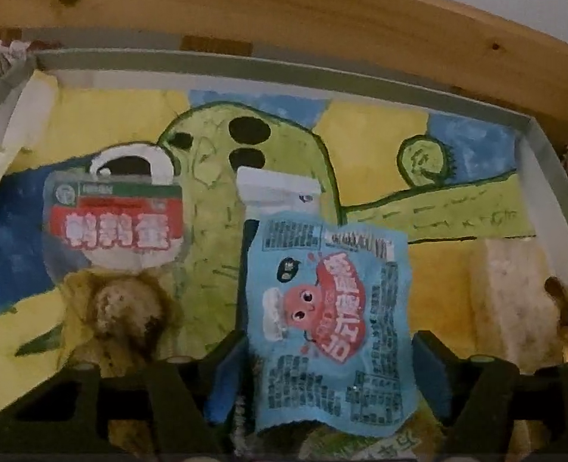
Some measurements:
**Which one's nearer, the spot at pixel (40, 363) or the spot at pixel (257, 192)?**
the spot at pixel (40, 363)

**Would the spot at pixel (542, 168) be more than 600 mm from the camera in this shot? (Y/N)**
N

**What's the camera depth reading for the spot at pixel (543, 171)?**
247 mm

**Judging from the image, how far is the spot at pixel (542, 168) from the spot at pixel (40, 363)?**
303 mm

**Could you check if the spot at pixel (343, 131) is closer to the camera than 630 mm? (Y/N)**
Y

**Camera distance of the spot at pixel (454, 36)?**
247 mm

